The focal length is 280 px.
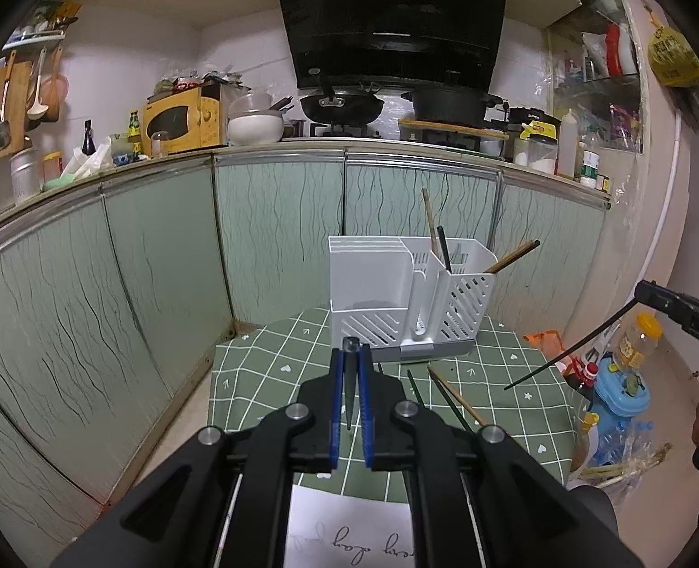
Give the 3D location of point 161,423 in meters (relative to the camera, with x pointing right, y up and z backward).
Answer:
(-0.578, -0.425, -0.633)

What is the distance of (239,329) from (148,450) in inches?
25.48

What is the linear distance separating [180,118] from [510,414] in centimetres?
139.5

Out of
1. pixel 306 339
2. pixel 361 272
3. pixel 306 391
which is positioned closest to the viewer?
pixel 306 391

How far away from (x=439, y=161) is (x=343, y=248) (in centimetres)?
50.9

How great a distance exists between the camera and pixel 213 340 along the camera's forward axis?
3.146ft

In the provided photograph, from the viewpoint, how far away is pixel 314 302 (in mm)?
973

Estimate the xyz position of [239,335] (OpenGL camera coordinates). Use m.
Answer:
(-0.478, -0.222, -1.132)

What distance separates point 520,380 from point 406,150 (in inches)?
24.66

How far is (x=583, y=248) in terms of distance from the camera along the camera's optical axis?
0.684 m

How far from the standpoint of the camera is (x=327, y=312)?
1.794 ft

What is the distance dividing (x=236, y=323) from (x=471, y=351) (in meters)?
0.947

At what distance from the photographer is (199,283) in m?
0.837

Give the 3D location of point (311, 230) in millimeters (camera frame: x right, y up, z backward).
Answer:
(-117, 165, -850)

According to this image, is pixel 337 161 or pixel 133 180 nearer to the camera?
pixel 133 180

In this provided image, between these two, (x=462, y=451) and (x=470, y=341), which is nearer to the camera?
(x=462, y=451)

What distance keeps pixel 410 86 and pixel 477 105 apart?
0.408 metres

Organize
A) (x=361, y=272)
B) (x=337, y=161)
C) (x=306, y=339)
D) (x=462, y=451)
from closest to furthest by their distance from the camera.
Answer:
(x=462, y=451) < (x=361, y=272) < (x=306, y=339) < (x=337, y=161)

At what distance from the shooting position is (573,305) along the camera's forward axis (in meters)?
0.780

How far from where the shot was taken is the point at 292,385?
37.7 centimetres

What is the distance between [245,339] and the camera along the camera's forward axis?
45.1 cm

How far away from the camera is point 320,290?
0.945 m

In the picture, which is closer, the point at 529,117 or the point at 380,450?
the point at 380,450
